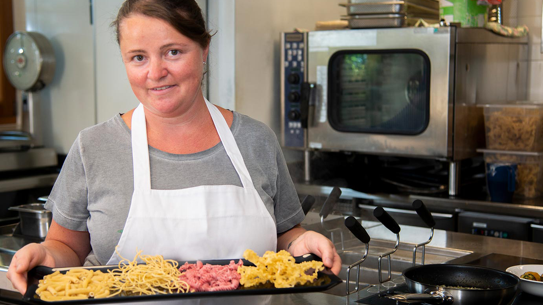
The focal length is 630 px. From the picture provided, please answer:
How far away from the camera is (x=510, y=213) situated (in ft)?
9.09

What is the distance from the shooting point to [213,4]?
3.22 m

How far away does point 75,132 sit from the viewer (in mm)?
3837

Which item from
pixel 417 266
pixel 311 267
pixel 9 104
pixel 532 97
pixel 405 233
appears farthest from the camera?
pixel 9 104

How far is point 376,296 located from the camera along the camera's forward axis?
1.54 metres

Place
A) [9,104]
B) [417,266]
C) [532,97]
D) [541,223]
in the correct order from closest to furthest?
[417,266] → [541,223] → [532,97] → [9,104]

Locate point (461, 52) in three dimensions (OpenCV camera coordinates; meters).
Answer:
(0.87, -0.46, 2.91)

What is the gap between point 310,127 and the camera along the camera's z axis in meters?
3.30

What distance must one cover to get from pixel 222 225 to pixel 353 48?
1970 millimetres

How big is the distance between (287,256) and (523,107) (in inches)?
82.0

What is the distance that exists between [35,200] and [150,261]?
255 centimetres

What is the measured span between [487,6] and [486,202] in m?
0.98

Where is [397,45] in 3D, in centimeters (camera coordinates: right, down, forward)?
(60, -51, 300)

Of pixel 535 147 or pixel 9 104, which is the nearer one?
pixel 535 147

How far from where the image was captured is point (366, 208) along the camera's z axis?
3.08m

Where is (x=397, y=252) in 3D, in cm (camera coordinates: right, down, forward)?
(41, 33, 205)

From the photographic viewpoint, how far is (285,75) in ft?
11.1

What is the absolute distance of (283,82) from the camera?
3.37 meters

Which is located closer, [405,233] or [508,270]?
[508,270]

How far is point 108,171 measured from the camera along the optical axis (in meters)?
1.34

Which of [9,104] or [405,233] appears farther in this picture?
[9,104]

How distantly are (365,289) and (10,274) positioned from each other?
863 mm

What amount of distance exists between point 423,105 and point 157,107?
6.26 feet
